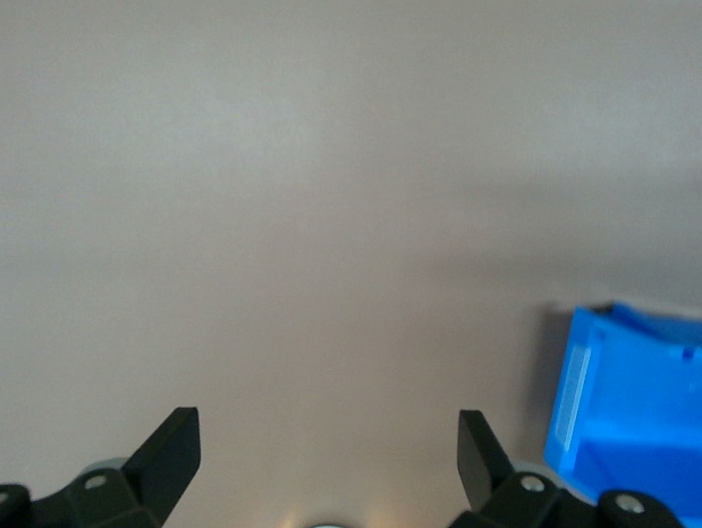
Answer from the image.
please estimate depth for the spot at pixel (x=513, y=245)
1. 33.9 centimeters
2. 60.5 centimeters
2. 60.5 centimeters
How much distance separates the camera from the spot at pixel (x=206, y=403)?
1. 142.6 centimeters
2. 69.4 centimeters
2. 69.4 centimeters
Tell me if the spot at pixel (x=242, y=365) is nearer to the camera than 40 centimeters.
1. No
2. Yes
1. No
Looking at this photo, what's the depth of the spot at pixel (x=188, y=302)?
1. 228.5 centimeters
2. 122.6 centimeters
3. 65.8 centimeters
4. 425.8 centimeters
3. 65.8 centimeters
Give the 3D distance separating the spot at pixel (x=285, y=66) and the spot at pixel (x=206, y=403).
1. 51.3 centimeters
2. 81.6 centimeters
1. 51.3 centimeters
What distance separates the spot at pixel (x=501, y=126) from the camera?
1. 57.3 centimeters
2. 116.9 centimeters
1. 57.3 centimeters
